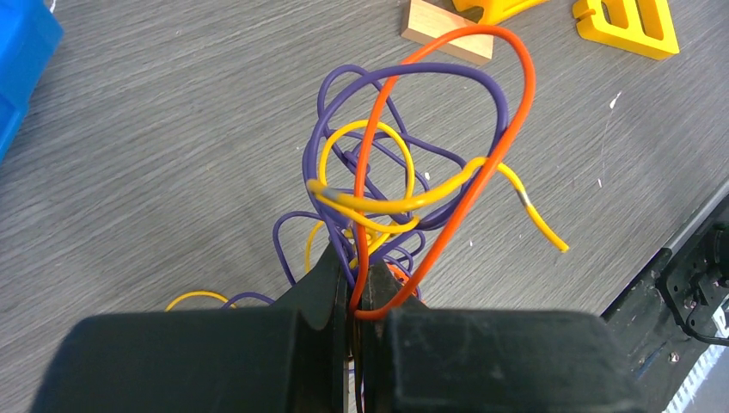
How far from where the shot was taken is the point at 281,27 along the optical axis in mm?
243

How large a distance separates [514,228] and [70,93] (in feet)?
1.007

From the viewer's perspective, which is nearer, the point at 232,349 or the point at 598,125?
the point at 232,349

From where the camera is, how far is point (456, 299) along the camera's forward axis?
0.273 metres

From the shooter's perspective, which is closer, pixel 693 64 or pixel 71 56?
pixel 71 56

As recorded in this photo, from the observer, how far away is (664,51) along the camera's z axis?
0.376 metres

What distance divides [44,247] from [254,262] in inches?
4.06

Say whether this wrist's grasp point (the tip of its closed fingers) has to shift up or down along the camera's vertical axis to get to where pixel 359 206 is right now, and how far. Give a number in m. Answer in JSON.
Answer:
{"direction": "up", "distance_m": 0.019}

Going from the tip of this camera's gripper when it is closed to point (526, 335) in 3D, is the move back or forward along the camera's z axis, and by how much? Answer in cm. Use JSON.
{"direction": "back", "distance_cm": 11.6}

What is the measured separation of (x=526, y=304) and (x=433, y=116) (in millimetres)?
167

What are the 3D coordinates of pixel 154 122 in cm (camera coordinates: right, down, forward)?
(-11.9, -4.8, 20.9)

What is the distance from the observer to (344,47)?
0.847ft

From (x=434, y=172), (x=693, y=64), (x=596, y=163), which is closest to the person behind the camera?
(x=434, y=172)

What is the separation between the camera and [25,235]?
0.183 meters

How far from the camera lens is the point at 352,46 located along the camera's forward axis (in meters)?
0.261

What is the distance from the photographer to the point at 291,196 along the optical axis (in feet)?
0.771

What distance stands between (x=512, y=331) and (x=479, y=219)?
0.871ft

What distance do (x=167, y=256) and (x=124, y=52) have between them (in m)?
0.117

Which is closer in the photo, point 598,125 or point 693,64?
point 598,125

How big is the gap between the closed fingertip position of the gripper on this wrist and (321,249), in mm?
93

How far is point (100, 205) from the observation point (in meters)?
0.196

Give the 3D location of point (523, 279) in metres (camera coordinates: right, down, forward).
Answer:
(0.129, 0.058, 0.299)

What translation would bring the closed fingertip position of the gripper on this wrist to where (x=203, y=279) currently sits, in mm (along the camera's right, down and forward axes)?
(-89, 23, 62)

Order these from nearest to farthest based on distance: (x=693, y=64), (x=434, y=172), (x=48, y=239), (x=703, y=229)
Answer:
(x=48, y=239) < (x=434, y=172) < (x=703, y=229) < (x=693, y=64)

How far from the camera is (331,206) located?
93 mm

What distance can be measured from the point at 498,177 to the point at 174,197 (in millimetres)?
234

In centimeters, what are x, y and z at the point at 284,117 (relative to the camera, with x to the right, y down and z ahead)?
(-5.2, -5.8, 23.8)
